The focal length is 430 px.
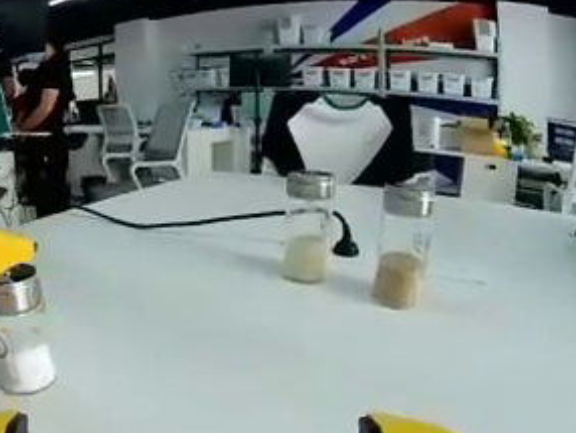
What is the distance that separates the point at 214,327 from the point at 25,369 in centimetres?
17.3

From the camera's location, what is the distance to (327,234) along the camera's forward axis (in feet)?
1.56

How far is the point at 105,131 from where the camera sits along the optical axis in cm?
361.3

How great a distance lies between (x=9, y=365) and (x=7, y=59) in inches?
75.32

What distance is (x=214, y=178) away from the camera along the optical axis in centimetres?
116.8

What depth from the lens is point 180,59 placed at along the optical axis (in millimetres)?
5749

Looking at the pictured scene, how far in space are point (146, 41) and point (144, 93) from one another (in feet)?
2.51

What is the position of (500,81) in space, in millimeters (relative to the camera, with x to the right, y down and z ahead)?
(2505, -1506, 4265)

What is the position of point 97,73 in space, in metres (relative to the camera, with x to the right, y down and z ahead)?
(-2.704, -2.149, 5.526)

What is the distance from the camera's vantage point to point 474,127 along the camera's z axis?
8.851 ft

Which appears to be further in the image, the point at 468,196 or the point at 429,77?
the point at 429,77

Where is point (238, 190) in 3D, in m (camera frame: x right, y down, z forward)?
(-0.116, -0.062, 0.999)

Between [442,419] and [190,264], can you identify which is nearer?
[442,419]

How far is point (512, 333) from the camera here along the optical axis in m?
0.37

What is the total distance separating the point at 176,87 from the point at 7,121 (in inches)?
177.55

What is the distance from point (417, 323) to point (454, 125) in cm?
276.7

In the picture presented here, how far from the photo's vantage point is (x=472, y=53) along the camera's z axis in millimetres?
4304

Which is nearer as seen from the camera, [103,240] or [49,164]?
[103,240]

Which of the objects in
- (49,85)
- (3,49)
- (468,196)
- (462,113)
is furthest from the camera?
(462,113)

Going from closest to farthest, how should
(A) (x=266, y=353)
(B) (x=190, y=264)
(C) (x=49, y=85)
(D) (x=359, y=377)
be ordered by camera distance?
(D) (x=359, y=377) → (A) (x=266, y=353) → (B) (x=190, y=264) → (C) (x=49, y=85)

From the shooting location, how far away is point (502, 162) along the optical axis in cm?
249.8

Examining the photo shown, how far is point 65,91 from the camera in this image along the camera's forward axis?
1975 mm

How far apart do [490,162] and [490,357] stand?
8.255 feet
